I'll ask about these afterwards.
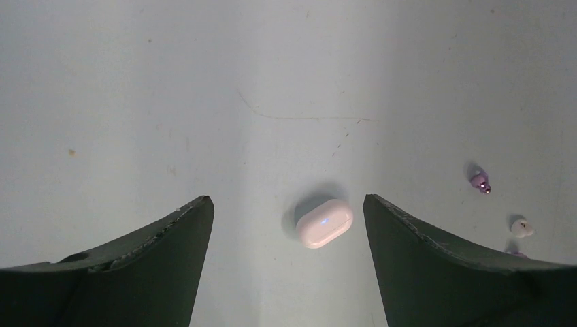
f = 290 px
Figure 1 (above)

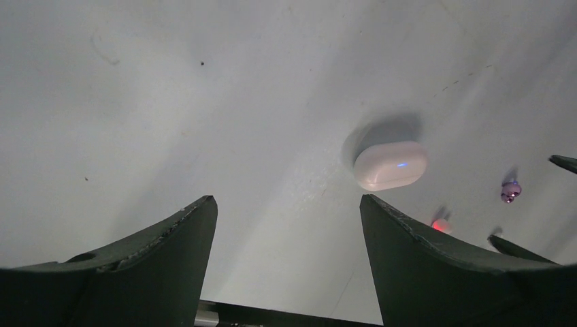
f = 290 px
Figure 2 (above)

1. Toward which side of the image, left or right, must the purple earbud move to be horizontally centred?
left
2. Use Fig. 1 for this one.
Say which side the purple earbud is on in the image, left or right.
right
